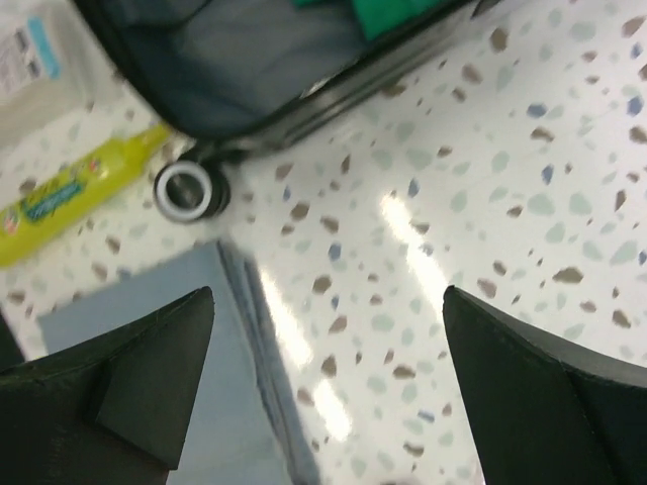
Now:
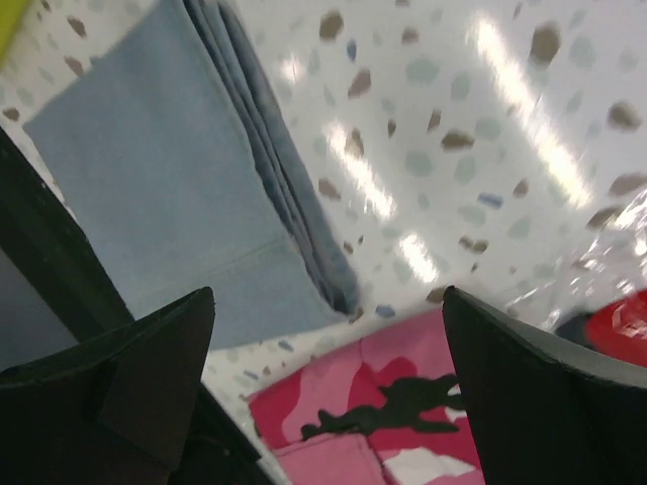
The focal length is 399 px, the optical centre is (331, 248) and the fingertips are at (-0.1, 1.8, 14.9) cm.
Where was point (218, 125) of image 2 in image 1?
[230, 347]
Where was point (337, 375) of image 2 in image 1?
out of view
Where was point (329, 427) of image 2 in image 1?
out of view
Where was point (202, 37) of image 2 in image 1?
[229, 281]
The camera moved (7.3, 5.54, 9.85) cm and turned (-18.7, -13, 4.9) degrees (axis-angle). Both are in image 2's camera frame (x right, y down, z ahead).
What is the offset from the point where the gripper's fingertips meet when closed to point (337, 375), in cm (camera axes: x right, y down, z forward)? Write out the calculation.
In image 1: out of view, so can't triangulate
Depth by eye ~ 32.0 cm
Right of the camera = (x - centre x) * depth / focal length = (337 - 331) * 32.0 / 399 = 0.5 cm
Down from the camera = (y - centre y) * depth / focal length = (375 - 248) * 32.0 / 399 = 10.2 cm
From the fingertips = (right, down, depth) - fingertips = (0.5, 10.2, 32.0) - (-0.1, 1.8, 14.9) = (0.6, 8.4, 17.1) cm
If I closed now, would that point be between the fingertips? no
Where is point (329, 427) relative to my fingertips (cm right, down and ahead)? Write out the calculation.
In image 1: out of view, so can't triangulate
Depth by eye ~ 33.3 cm
Right of the camera ~ -0.2 cm
Down from the camera ~ 15.1 cm
From the fingertips = (right, down, depth) - fingertips = (-0.2, 15.1, 33.3) - (-0.1, 1.8, 14.9) = (-0.1, 13.3, 18.4) cm
If I closed now, would that point be between the fingertips? no
